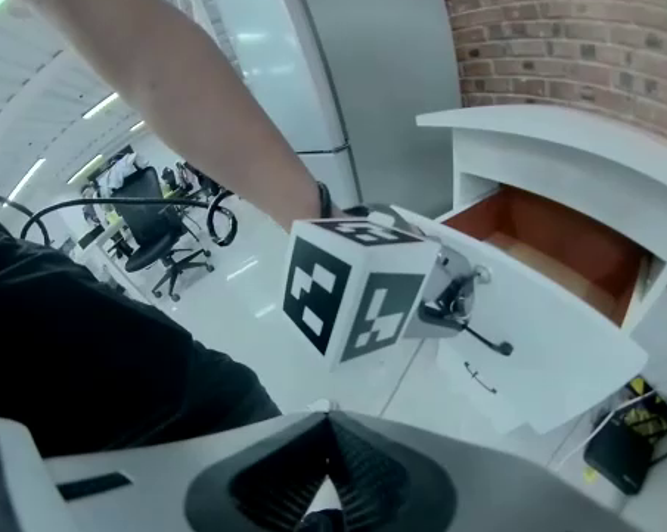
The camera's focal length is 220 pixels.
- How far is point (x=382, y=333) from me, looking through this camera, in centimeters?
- around 12.1 cm
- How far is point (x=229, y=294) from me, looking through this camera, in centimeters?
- around 151.4 cm
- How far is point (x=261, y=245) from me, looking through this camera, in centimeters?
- around 191.6 cm
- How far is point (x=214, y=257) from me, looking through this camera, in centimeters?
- around 205.5 cm
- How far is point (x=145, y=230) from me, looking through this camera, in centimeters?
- around 157.2 cm
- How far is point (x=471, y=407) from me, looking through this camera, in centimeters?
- around 56.1 cm
